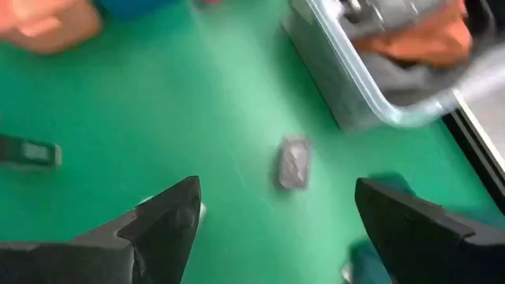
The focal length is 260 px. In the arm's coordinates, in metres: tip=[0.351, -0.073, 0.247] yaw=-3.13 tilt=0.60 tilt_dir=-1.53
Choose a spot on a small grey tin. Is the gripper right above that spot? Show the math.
Small grey tin: pixel (293, 162)
Spot straight below the gripper: (266, 200)
Gap right in the picture ≈ 0.027 m
Gap up in the picture ≈ 0.038 m
Picture right, in the arm's axes = (cos(yaw), sin(yaw)) = (cos(-3.13), sin(-3.13)) = (-1.000, -0.012)
Picture up, in the arm's axes = (-sin(yaw), cos(yaw)) = (0.012, -1.000)
Move = gap right × picture right + gap up × picture up = 0.027 × (-1.000, -0.012) + 0.038 × (0.012, -1.000) = (-0.027, -0.038) m
Target = tip + move = (0.351, -0.073) + (-0.027, -0.038) = (0.324, -0.111) m
Length of the move = √((-0.027)² + (-0.038)²) = 0.047 m
Lined up (within 0.02 m)? 0.047 ≥ 0.02, so no
